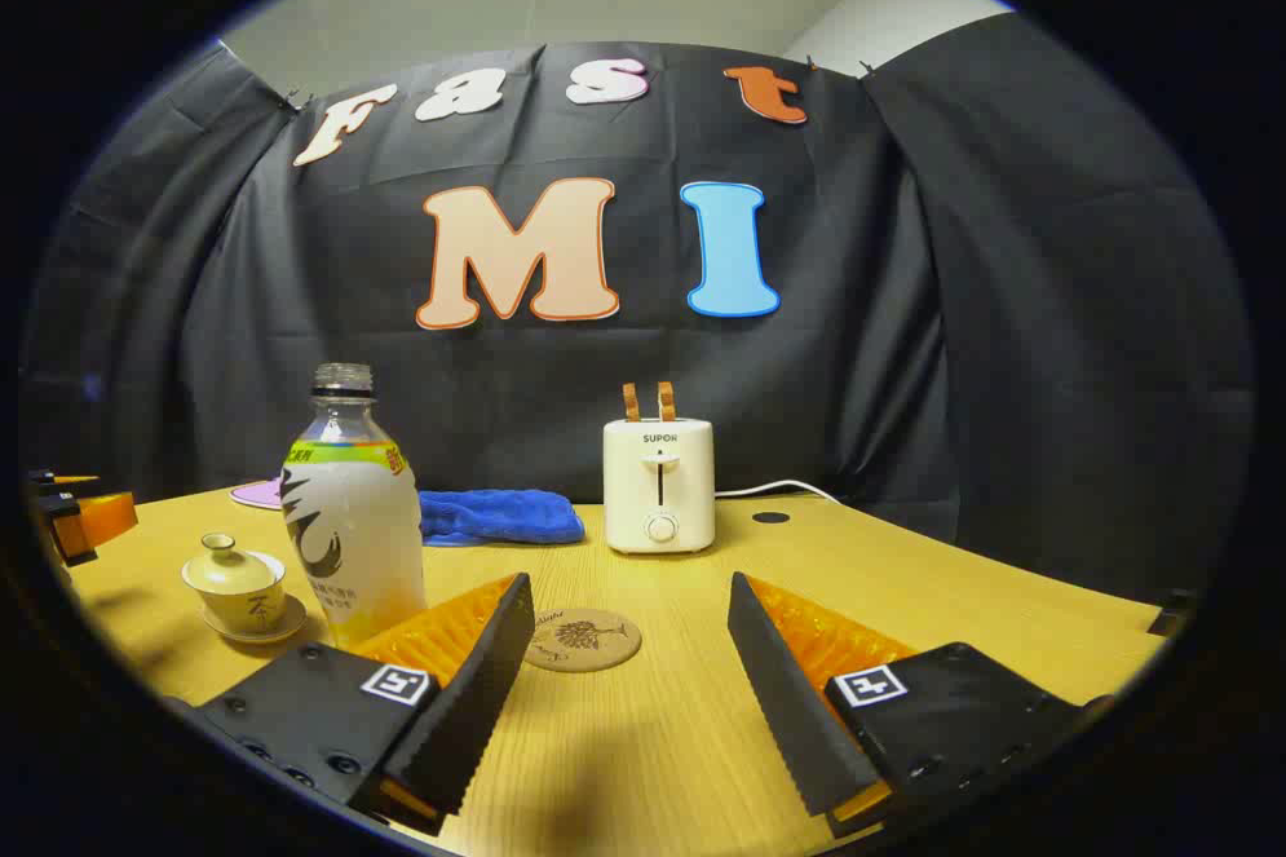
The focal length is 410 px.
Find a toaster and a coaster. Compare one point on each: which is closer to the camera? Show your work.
Toaster: at (659, 486), depth ≈ 45.6 cm
Coaster: at (582, 639), depth ≈ 26.5 cm
Comparison: 26.5 < 45.6
Closer: coaster
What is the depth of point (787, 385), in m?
0.744
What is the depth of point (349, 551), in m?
0.128
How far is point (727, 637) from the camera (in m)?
0.269
